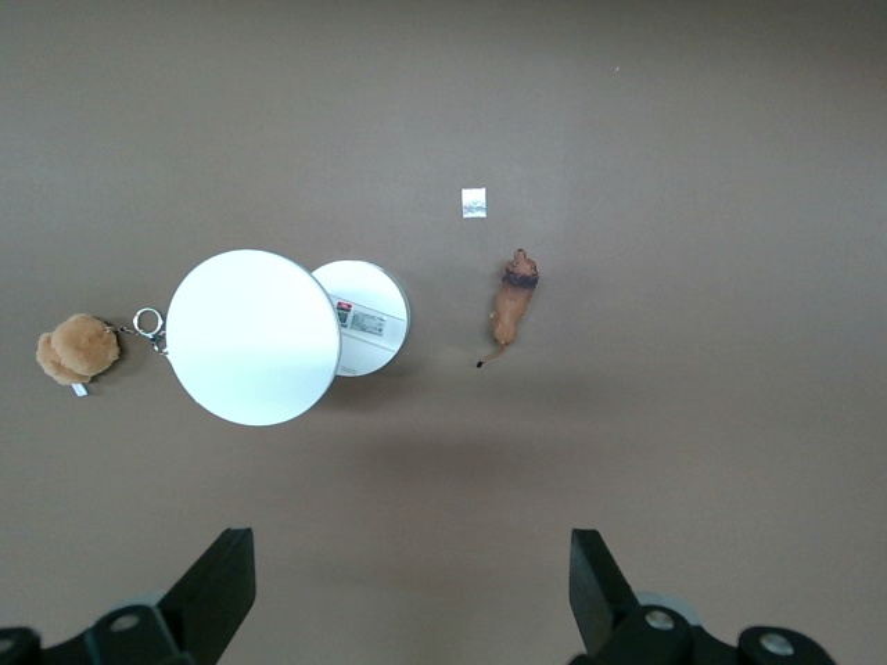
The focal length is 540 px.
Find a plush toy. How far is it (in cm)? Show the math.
Position in the image: (81, 349)
Opposite edges: (62, 324), (94, 374)
Size in pixels = √((94 − 62)² + (374 − 324)²) = 59 px
Real size ≈ 5.9 cm
Distance = focal length × real size ÷ size in pixels = 540 × 5.9 ÷ 59 = 54.0 cm
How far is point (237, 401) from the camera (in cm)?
35.8
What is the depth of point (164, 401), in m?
0.588
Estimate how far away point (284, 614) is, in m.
0.619
